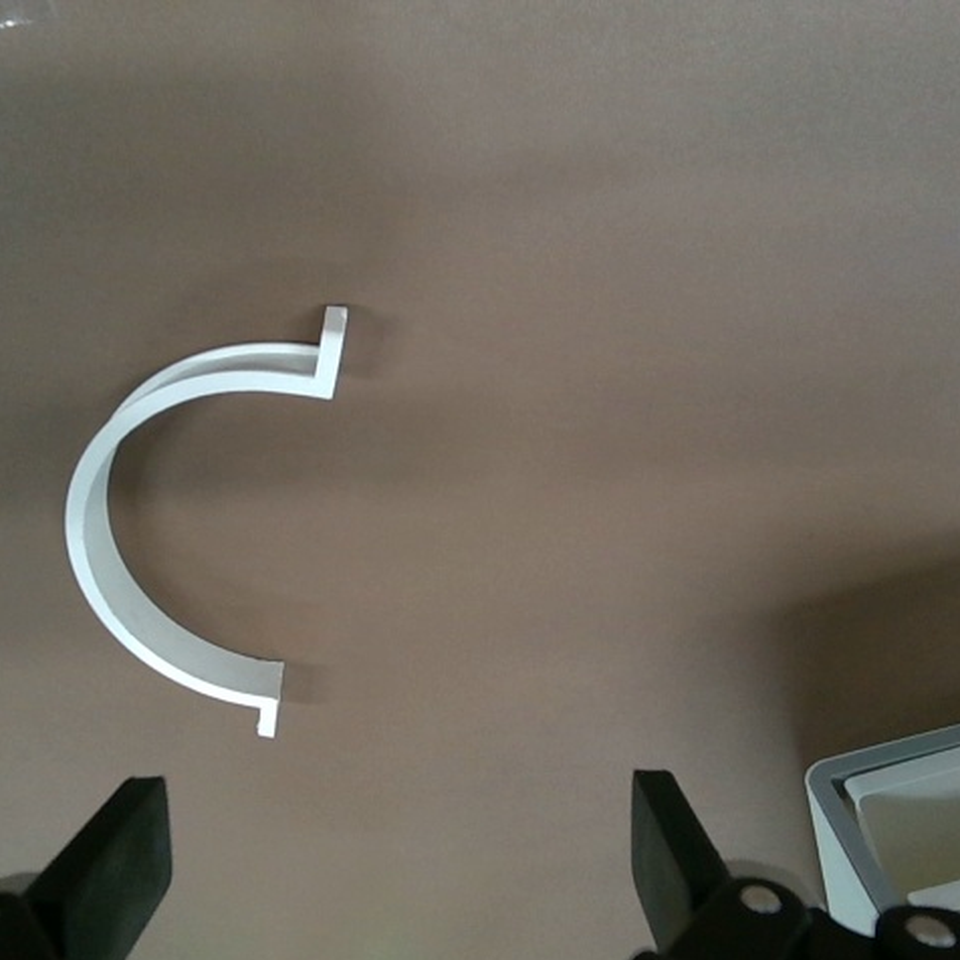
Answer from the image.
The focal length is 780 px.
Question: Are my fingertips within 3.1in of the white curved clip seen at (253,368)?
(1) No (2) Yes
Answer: (1)

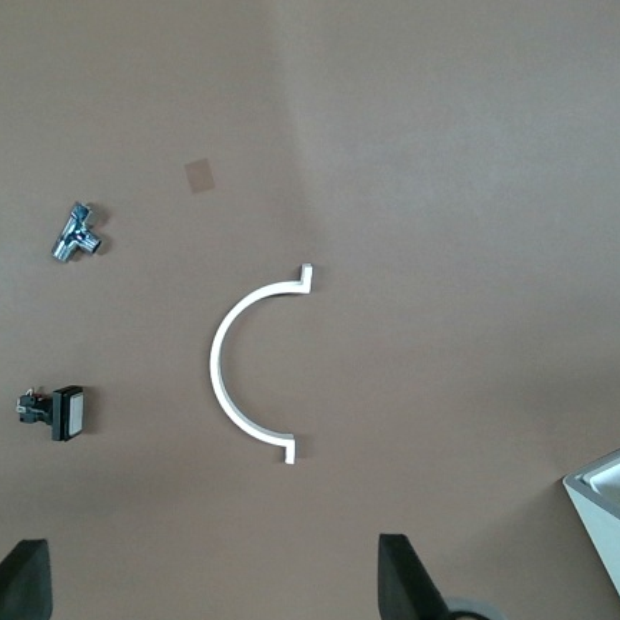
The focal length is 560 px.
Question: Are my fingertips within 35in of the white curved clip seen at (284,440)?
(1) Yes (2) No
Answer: (1)

